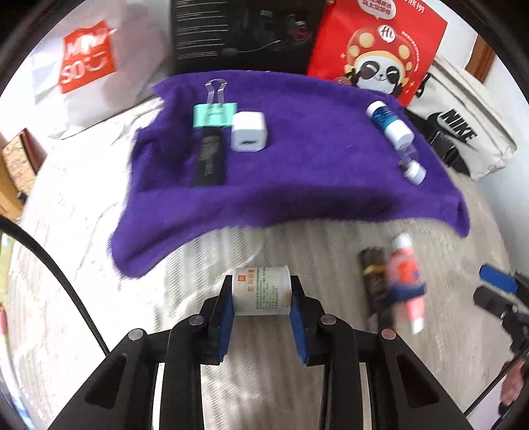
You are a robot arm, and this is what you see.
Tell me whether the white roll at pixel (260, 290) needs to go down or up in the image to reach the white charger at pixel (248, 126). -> up
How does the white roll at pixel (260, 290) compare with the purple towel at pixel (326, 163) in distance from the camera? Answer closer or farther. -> closer
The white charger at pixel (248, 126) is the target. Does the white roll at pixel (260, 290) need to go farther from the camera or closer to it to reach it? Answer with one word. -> farther
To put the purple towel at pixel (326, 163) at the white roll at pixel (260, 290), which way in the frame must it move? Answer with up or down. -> down
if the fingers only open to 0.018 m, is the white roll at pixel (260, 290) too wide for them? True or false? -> True
